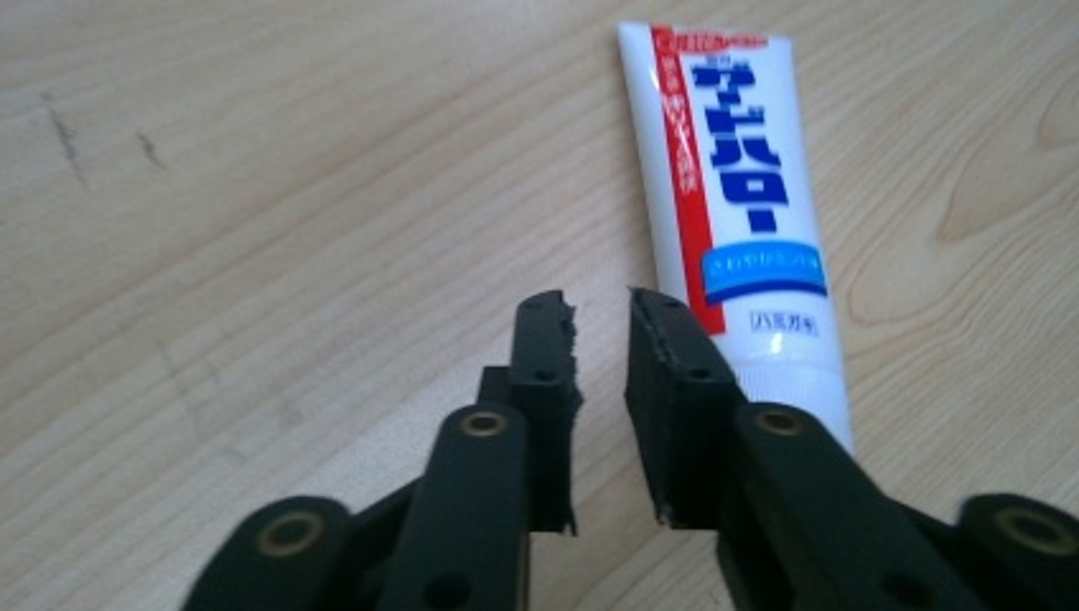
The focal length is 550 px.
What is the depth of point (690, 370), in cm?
7.8
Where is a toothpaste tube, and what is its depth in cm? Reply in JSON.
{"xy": [708, 80], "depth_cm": 16.5}
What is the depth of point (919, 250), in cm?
16.8
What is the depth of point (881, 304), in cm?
16.2
